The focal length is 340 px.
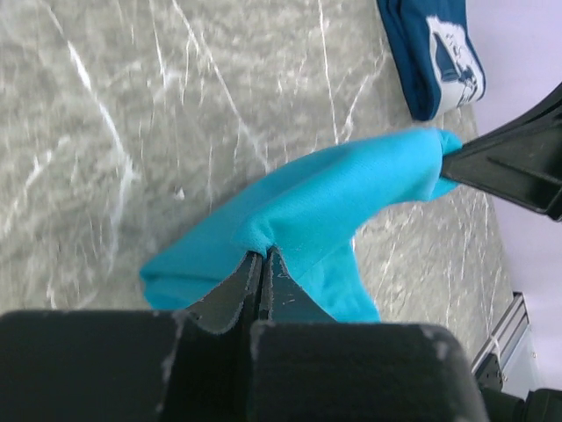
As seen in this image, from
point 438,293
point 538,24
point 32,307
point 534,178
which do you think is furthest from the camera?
point 538,24

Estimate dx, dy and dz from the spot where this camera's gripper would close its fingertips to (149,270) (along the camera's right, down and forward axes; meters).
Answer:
(-0.088, 0.024, 0.099)

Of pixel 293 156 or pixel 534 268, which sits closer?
pixel 293 156

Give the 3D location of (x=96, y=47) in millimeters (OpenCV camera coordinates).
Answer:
(-133, -120, 246)

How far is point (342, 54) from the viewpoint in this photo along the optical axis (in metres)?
0.417

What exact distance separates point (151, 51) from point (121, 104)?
0.173 ft

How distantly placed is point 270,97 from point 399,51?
0.246 metres

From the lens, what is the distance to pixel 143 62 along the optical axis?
267 millimetres

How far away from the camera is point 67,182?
230mm

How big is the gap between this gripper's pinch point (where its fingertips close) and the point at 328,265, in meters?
0.215

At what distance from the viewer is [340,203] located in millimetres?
166

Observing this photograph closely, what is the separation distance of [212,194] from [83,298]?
0.123 m

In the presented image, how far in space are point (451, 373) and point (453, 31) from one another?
2.165 feet

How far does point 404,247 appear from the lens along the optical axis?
468 millimetres

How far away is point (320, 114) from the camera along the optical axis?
0.385 metres

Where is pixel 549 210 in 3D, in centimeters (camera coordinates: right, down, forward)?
(19.0, -0.2, 23.9)

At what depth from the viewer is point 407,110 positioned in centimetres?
49.8

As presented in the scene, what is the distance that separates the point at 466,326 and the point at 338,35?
0.493m

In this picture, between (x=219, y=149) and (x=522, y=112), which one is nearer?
(x=219, y=149)

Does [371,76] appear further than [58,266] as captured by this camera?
Yes

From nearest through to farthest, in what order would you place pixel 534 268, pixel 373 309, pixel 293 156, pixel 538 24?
pixel 293 156 → pixel 373 309 → pixel 538 24 → pixel 534 268

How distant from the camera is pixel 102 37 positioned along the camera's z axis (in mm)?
249

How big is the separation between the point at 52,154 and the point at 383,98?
1.290 ft

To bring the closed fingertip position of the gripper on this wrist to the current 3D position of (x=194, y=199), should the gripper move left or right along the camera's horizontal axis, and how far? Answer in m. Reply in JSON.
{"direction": "left", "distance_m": 0.065}

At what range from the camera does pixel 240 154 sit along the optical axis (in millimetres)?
316

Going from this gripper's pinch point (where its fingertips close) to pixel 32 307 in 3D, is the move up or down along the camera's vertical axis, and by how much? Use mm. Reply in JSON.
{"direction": "down", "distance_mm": 41}

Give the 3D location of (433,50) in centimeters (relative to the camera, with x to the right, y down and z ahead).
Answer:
(21.5, -22.7, 47.6)
